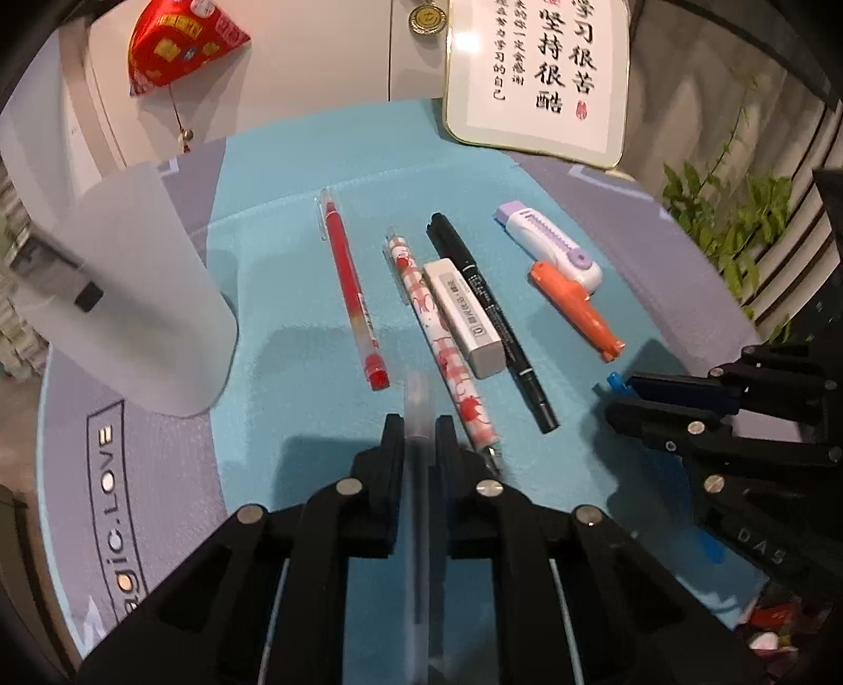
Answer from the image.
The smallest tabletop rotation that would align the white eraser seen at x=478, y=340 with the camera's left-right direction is 66 degrees.
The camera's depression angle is 60 degrees.
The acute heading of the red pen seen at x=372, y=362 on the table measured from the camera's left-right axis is 70 degrees.
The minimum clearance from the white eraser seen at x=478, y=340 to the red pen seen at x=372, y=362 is 3.2 cm.
